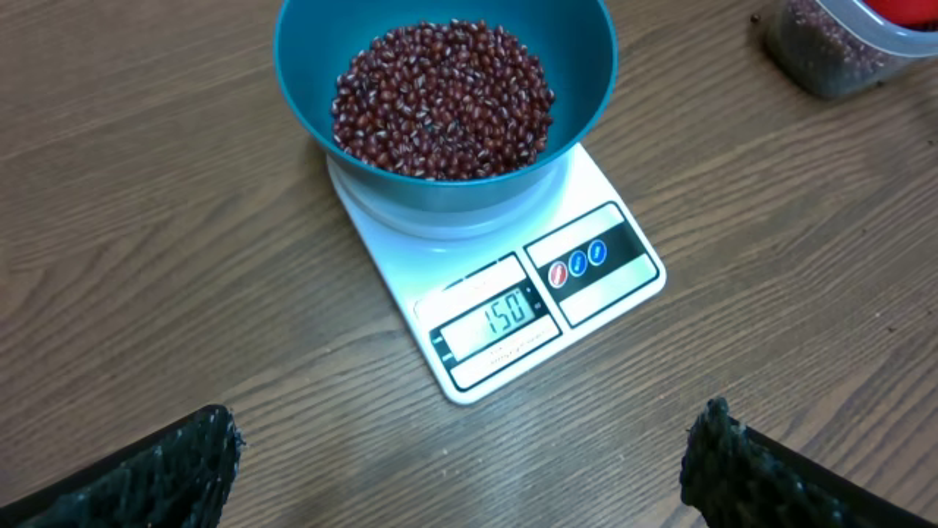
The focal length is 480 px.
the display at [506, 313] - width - 2.0 cm
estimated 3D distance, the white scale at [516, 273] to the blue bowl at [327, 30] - 17.0 cm
